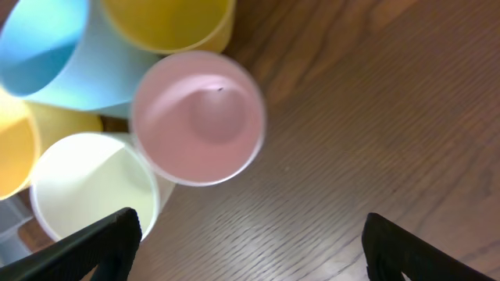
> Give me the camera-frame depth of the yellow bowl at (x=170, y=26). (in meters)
0.215 m from the camera.
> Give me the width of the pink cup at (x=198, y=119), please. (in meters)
Looks like 0.075 m.
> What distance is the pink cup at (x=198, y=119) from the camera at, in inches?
It's roughly 8.3 in from the lens.
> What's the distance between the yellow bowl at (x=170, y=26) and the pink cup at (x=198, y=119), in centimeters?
Approximately 8.4 cm.
